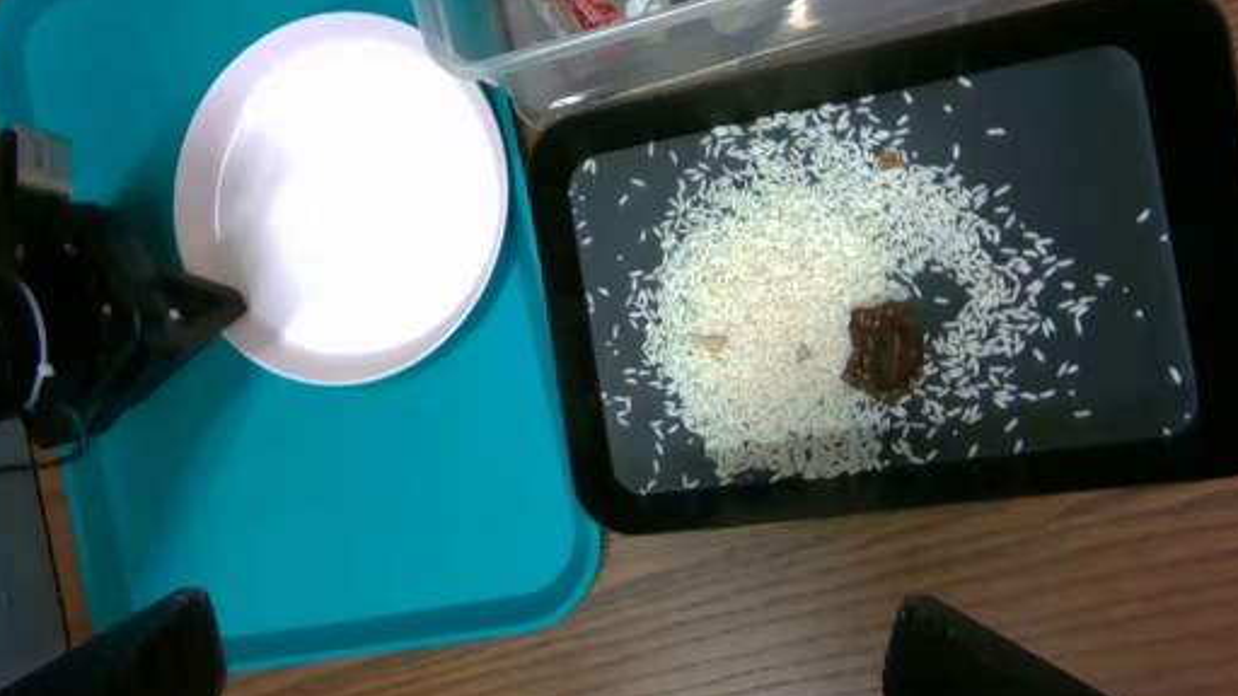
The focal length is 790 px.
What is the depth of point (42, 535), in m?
0.469
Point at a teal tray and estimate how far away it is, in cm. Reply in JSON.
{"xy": [366, 511], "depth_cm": 41.6}
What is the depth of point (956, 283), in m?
0.339
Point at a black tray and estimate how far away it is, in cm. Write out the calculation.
Position in the image: (1166, 148)
Edges: (866, 48), (944, 501)
Apparent size = sqrt((944 - 866)^2 + (501 - 48)^2) = 460 px
Physical size ≈ 19.3 cm
Depth = focal length * physical size / apparent size = 790 * 19.3 / 460 = 33.1 cm
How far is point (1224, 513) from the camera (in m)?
0.318
